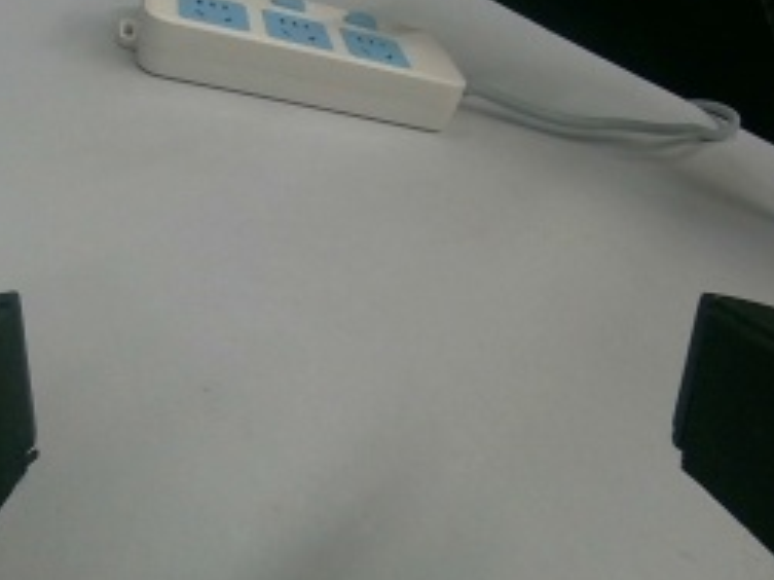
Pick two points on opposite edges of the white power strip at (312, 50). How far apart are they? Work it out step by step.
Actual span ≈ 16.2 cm
Edge pixels: (140, 15), (464, 81)
Span in the image = √((464 - 140)² + (81 - 15)²) = 331 px
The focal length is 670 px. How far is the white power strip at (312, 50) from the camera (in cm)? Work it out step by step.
Depth = focal length × actual span / span in the image = 670 × 16.2 / 331 = 32.8 cm
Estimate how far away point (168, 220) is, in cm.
24.2
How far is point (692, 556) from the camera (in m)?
0.199
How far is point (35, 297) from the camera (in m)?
0.200
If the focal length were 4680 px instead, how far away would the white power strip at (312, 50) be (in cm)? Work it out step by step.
Depth = focal length × actual span / span in the image = 4680 × 16.2 / 331 = 229.1 cm
